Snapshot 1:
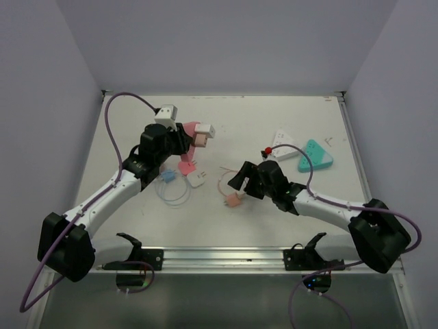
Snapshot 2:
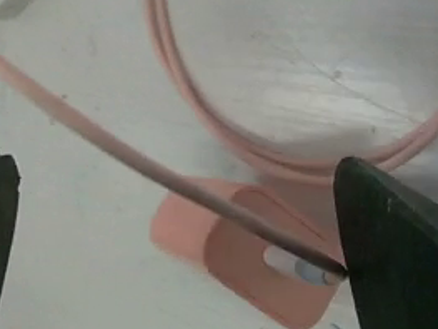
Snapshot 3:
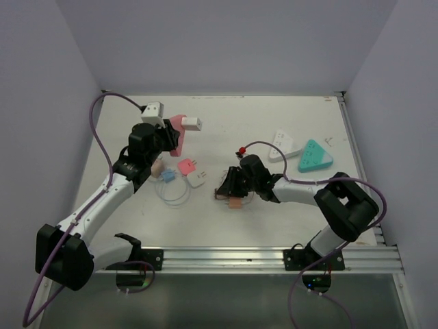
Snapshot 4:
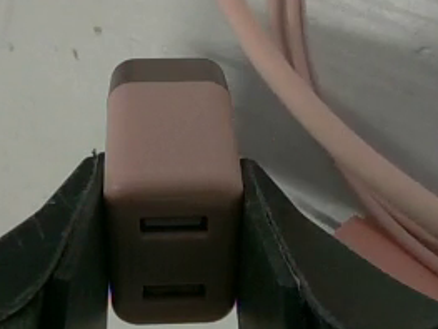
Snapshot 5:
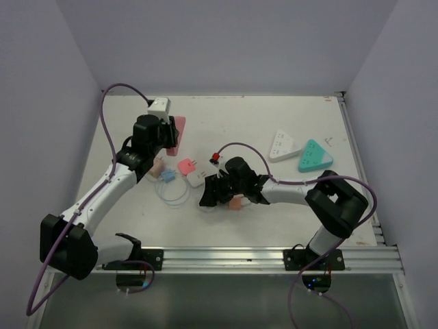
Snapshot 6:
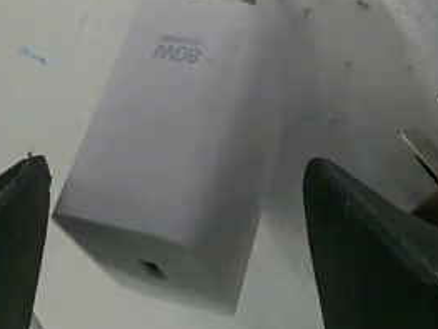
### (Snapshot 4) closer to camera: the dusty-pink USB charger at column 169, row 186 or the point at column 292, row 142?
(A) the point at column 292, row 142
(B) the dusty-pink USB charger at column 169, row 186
B

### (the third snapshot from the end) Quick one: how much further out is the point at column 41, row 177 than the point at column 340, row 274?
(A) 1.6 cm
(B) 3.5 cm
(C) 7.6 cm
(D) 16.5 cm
D

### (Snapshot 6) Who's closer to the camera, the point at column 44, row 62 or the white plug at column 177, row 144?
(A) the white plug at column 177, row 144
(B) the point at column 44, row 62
A

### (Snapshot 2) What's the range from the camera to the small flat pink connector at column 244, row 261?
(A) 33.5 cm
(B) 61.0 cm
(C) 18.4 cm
C

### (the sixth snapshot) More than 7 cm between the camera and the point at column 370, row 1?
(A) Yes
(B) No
A

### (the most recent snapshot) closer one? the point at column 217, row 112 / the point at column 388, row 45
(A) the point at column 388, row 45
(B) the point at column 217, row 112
B

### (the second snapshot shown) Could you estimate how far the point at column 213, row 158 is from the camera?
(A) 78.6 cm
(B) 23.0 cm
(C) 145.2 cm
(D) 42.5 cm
B

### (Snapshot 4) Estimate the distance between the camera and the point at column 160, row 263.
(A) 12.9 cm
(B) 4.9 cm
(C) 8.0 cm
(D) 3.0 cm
A

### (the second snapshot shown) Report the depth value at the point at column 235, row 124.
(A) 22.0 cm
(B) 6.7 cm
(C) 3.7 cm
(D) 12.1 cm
A

